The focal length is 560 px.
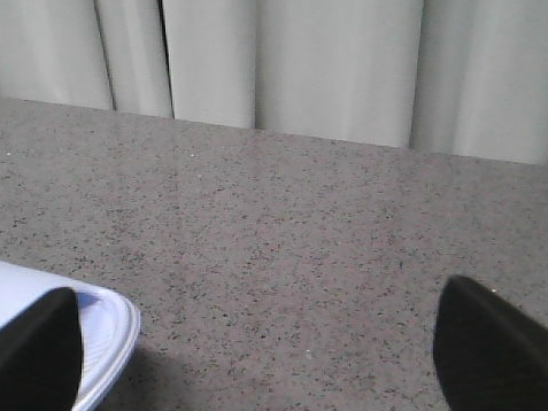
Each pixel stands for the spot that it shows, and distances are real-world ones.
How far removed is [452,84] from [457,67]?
0.060 feet

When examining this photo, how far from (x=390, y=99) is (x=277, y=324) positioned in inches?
11.37

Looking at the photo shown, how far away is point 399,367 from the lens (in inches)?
13.94

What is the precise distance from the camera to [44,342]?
9.7cm

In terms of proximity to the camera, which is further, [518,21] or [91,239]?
[518,21]

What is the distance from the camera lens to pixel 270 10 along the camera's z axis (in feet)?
1.858

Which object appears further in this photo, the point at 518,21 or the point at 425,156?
the point at 425,156

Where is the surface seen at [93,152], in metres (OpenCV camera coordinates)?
(-0.183, -0.054, 0.566)

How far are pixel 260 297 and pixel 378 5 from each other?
29.7 centimetres

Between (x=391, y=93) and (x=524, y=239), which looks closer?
(x=524, y=239)

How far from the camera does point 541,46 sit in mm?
514

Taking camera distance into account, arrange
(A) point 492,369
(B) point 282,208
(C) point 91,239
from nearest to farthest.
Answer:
(A) point 492,369 → (C) point 91,239 → (B) point 282,208

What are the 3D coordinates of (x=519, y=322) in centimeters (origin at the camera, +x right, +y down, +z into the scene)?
(4.0, 1.9, 9.5)

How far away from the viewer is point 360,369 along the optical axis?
35.2 centimetres

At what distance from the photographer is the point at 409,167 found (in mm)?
557

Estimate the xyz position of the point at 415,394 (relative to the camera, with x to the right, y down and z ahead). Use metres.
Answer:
(0.082, 0.109, 0.339)

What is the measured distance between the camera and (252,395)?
33.5cm

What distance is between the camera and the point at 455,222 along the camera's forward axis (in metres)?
0.481

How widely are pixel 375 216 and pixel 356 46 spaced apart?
175 millimetres

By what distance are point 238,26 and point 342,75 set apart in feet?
0.387

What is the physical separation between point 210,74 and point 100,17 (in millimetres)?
137

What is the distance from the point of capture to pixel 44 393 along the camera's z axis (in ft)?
0.322

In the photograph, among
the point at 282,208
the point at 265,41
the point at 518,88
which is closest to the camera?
the point at 282,208
